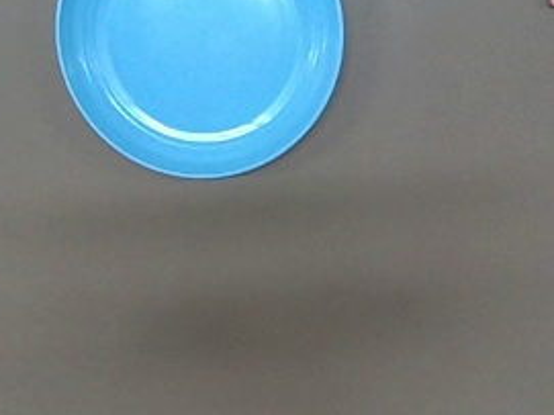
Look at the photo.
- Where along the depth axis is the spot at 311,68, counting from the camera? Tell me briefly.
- It's 559 millimetres away.
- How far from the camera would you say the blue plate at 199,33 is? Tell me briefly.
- 558 millimetres, roughly.
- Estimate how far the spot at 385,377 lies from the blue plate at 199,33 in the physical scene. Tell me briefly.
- About 300 millimetres, straight-line.
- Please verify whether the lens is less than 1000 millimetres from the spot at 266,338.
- yes
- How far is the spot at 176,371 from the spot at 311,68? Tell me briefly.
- Around 258 millimetres, point to point.
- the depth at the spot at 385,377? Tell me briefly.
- About 626 millimetres from the camera.
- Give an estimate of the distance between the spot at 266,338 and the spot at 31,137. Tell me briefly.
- 234 millimetres
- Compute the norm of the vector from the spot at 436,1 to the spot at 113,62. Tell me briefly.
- Somewhere around 233 millimetres.
